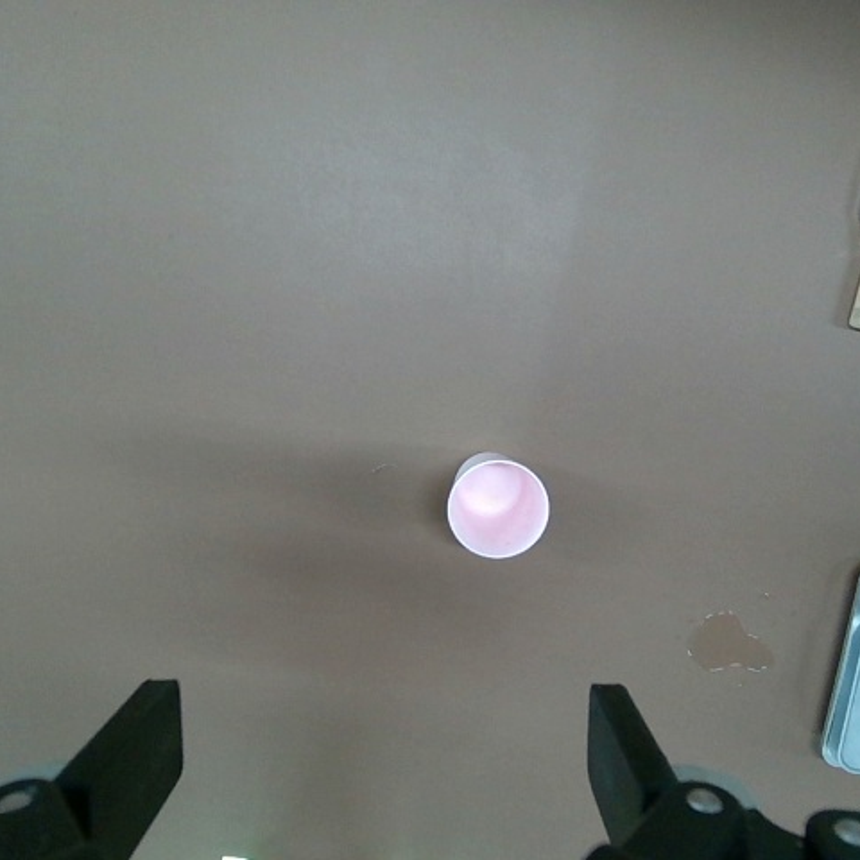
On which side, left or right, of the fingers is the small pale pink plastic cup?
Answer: right
